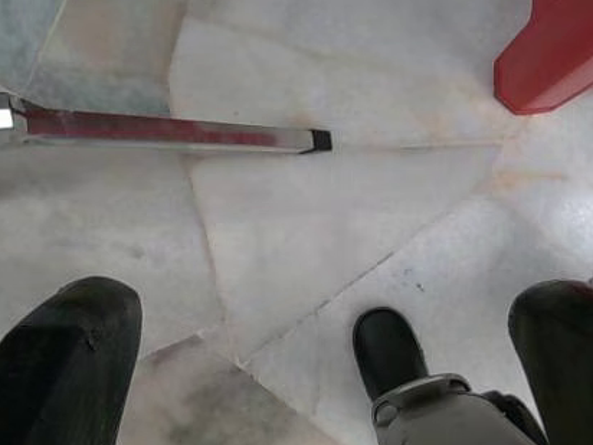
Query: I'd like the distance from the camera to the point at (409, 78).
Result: 63.8 centimeters
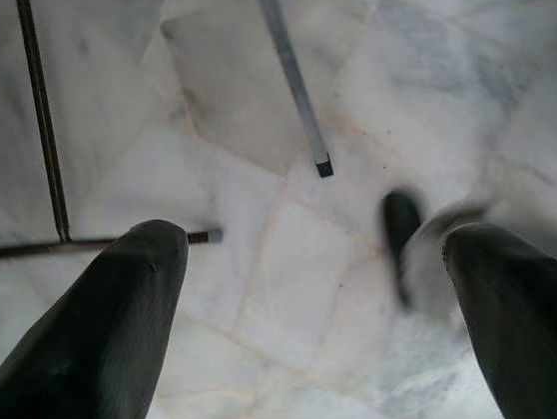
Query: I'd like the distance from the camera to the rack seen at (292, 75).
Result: 63.3 centimeters
